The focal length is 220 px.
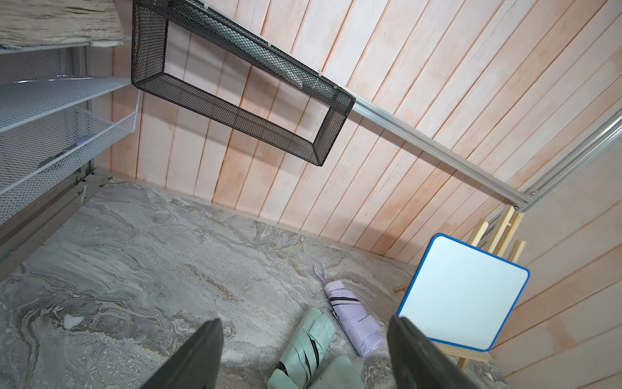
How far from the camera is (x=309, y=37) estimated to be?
1.505ft

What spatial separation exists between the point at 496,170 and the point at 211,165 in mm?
823

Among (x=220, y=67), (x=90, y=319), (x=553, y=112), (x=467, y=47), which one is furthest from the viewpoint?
(x=553, y=112)

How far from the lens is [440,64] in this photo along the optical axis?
0.521 meters

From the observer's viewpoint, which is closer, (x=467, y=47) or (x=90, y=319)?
(x=90, y=319)

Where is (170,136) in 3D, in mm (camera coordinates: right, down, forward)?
(-331, -128, 520)

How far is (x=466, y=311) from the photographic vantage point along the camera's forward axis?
0.489m

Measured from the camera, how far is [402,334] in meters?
0.081

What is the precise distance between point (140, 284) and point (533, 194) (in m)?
1.063

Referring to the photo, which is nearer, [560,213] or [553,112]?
[553,112]

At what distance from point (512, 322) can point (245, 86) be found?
984mm

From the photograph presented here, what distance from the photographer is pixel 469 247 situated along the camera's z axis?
0.453 meters

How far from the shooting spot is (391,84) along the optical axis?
0.530 meters

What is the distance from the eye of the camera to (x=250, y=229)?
587mm

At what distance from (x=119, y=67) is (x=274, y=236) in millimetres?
476

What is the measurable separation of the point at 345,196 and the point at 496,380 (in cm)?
61.2

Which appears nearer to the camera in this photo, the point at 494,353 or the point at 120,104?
the point at 120,104

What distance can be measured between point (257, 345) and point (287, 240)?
27.0cm

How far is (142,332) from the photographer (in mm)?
326

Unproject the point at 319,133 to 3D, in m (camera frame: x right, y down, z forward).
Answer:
(0.017, -0.125, 0.496)

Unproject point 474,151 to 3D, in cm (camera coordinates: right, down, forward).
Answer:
(46.2, -11.3, 64.8)

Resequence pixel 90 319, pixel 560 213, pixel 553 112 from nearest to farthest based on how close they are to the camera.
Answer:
pixel 90 319 → pixel 553 112 → pixel 560 213

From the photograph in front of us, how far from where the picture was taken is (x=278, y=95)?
1.668ft
